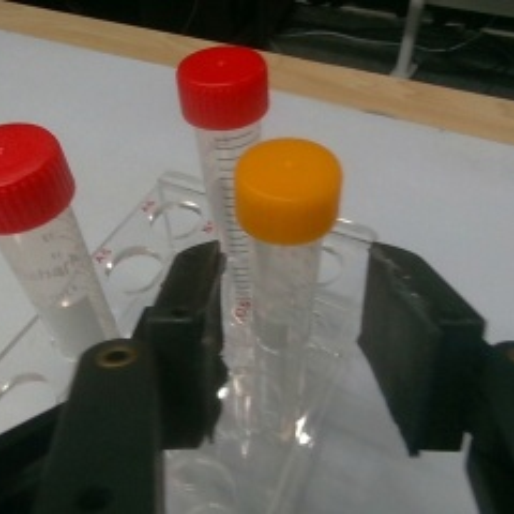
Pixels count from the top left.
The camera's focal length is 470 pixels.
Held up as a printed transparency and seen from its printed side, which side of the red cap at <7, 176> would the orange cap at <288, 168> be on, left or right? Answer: Right.
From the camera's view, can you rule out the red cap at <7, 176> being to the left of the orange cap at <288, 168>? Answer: No.
